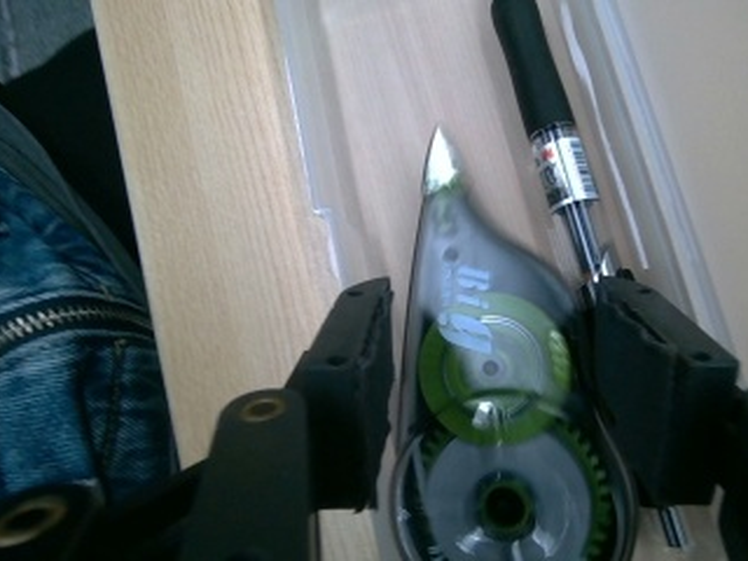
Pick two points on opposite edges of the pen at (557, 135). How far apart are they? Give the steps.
True size ≈ 1.1 cm
Opposite edges: (531, 144), (576, 130)
Apparent size = √((576 − 531)² + (144 − 130)²) = 47 px
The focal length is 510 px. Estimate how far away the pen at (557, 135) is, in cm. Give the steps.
Distance = focal length × true size ÷ apparent size = 510 × 1.1 ÷ 47 = 11.9 cm
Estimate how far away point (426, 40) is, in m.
0.134
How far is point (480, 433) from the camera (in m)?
0.090
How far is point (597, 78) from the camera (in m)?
0.127
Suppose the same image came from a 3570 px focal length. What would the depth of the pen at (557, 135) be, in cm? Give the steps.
Distance = focal length × true size ÷ apparent size = 3570 × 1.1 ÷ 47 = 83.6 cm
